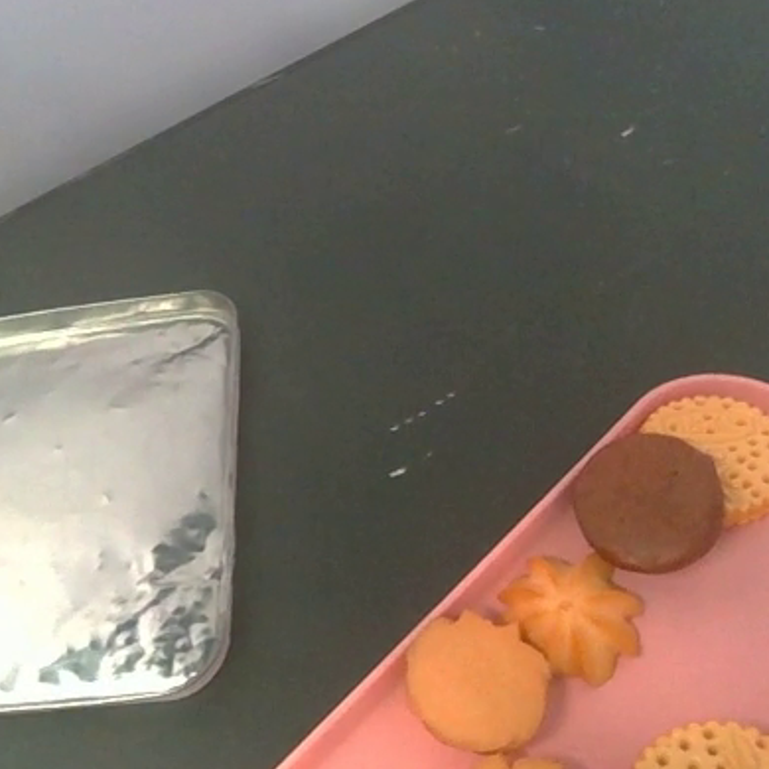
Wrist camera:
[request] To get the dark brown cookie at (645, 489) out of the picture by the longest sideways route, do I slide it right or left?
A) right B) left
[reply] B)
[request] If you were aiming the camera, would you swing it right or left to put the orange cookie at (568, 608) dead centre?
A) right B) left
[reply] A)
